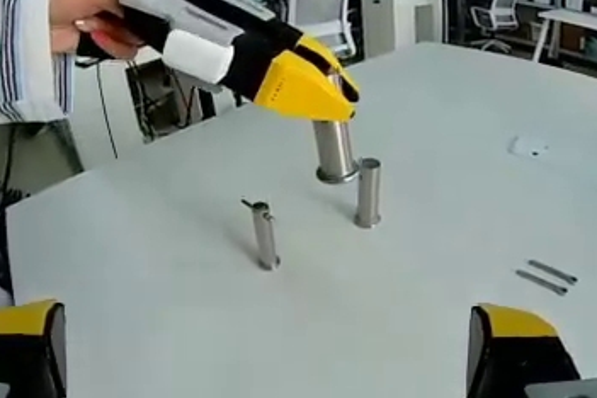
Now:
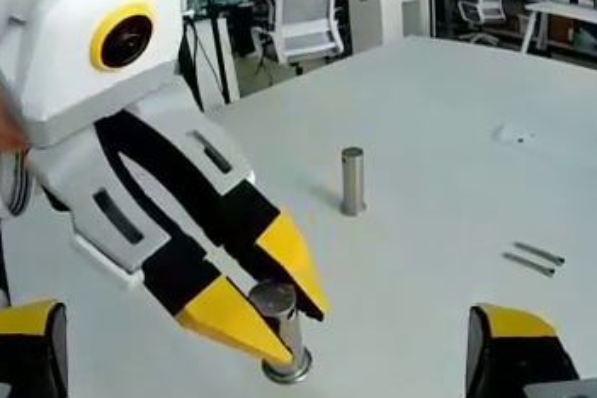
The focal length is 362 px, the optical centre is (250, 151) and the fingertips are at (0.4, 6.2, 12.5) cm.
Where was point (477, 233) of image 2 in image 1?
[489, 247]
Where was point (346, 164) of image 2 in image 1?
[362, 175]
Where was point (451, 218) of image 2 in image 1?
[465, 232]
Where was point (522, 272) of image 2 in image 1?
[534, 290]
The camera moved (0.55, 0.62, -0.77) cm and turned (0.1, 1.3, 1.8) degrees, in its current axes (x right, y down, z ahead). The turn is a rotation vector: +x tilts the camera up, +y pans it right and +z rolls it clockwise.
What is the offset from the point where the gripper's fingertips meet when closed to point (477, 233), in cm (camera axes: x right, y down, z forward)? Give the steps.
Same point in image 1: (489, 247)
Lens distortion: too large to triangulate
Estimated depth ≈ 27.2 cm
Right of the camera ≈ 20.3 cm
Down from the camera ≈ 7.4 cm
From the fingertips = (right, down, depth) - fingertips = (20.3, 7.4, 27.2) - (0.4, 6.2, 12.5) = (19.9, 1.2, 14.7) cm
Between the fingers? no
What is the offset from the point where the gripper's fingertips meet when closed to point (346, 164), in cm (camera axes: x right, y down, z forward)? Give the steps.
Same point in image 1: (362, 175)
Lens distortion: small
Without the rotation = (362, 175) rotated by (-0.1, -1.3, -1.8) degrees = (354, 172)
Parallax in x = 354 - 346 = 8 px, too small to triangulate
Estimated depth ≈ 31.2 cm
Right of the camera ≈ 8.5 cm
Down from the camera ≈ 1.2 cm
From the fingertips = (right, down, depth) - fingertips = (8.5, 1.2, 31.2) - (0.4, 6.2, 12.5) = (8.1, -5.0, 18.7) cm
Between the fingers? no
